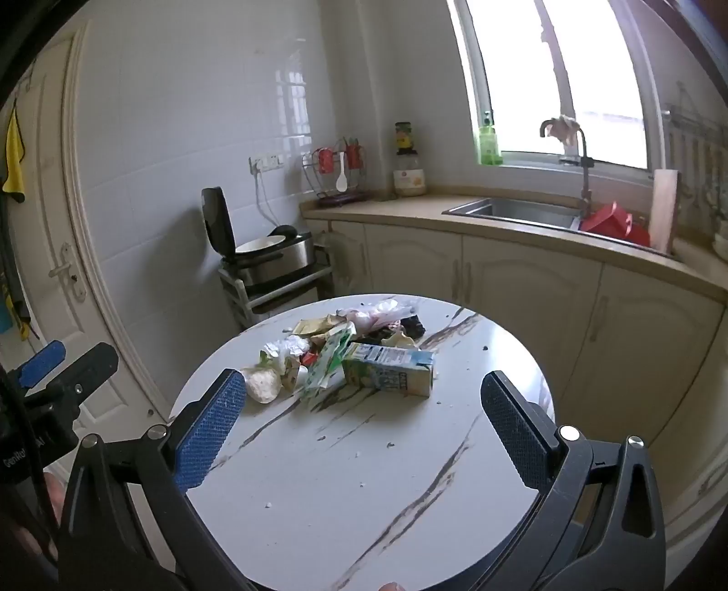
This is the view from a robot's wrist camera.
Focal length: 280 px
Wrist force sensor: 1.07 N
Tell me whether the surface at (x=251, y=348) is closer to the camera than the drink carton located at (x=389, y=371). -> no
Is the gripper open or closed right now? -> The gripper is open.
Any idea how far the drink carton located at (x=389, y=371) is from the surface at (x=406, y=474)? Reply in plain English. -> About 0.128 m apart.
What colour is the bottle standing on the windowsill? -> The bottle is green.
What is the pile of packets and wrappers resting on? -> The round table.
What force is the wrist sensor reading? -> 1.07 N
